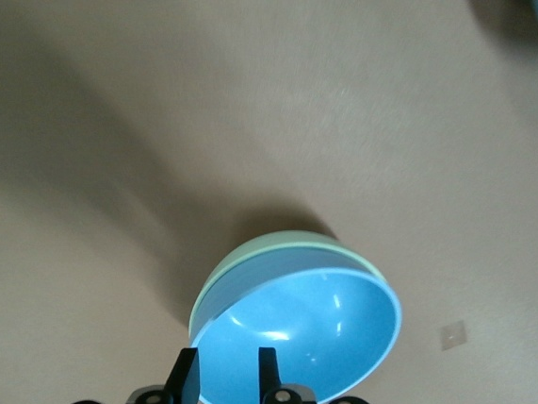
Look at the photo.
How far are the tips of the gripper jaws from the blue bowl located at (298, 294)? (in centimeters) 12
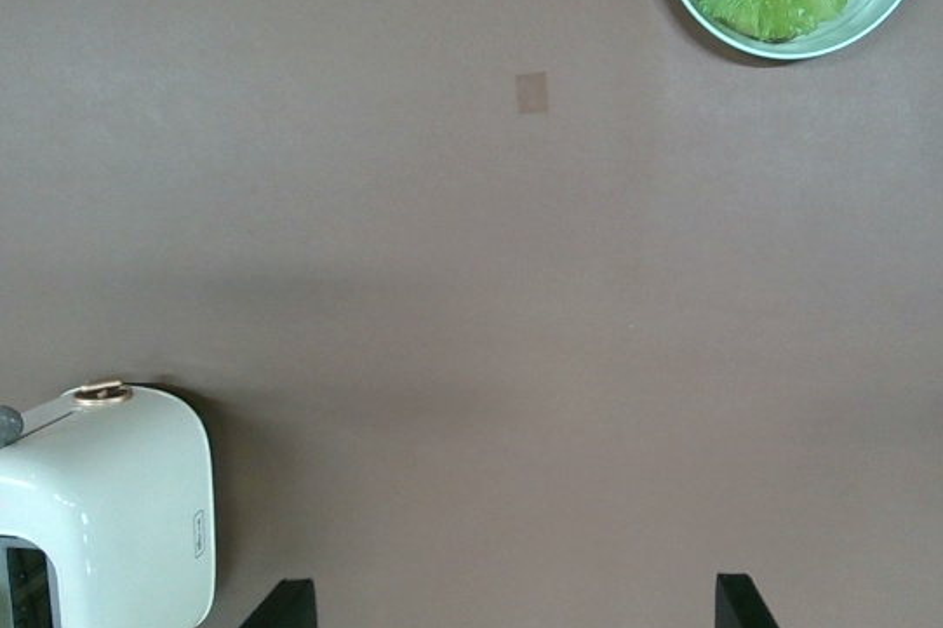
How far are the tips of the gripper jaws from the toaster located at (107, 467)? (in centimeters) 43
